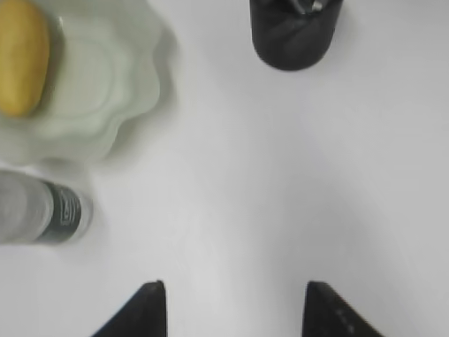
pre-approach TCP alignment for the mango: 19 centimeters to the left / 5 centimeters up.
the mango camera distance: 39 centimeters.
